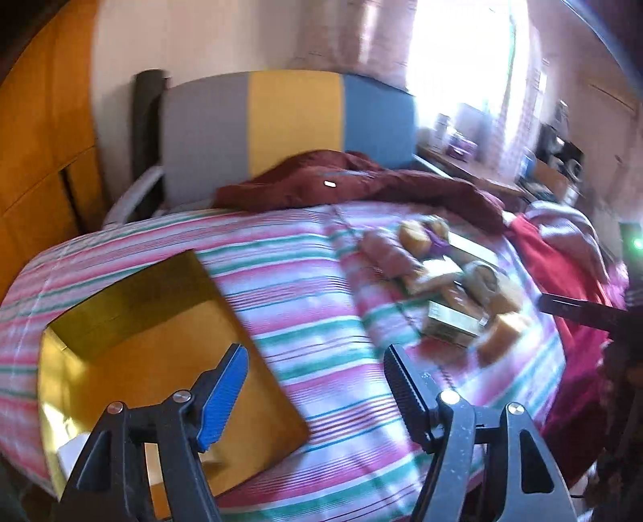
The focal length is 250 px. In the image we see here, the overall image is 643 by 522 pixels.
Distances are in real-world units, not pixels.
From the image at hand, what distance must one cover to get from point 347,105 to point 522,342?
101.0 cm

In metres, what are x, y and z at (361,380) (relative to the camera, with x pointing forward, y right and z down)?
(0.238, 0.048, 0.103)

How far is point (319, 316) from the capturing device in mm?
296

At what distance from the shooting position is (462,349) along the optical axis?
0.267m

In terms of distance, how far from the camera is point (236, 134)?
809 millimetres

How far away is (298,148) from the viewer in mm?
892

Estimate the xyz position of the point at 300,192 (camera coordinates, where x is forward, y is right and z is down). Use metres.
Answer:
(0.451, -0.029, -0.169)

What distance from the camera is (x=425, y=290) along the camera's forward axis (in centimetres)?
33.9

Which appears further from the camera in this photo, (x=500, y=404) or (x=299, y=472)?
(x=500, y=404)

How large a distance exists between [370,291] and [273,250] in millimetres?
162

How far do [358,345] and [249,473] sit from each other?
18.0cm

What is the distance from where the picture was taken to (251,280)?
13.16 inches

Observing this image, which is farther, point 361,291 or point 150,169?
point 150,169

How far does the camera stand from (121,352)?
0.232 metres

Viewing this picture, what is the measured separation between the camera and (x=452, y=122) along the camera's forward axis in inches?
46.38

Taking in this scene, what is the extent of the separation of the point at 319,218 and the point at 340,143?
2.079 ft

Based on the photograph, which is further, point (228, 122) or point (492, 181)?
point (492, 181)

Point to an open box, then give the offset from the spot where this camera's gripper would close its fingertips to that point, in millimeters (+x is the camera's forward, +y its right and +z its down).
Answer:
[161,341], offset (122, -187, 39)
